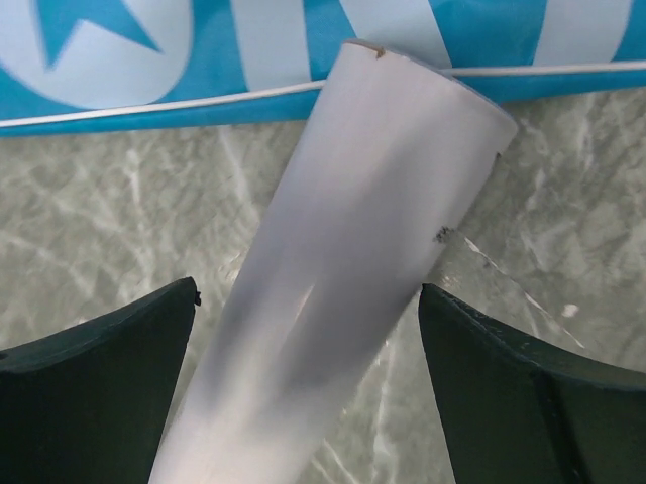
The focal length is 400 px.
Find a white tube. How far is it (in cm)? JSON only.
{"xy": [400, 143], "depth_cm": 11.2}
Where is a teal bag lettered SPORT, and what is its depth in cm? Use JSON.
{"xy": [88, 65], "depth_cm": 16.2}
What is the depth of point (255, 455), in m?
0.15
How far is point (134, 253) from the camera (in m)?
0.21
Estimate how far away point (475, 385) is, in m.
0.10
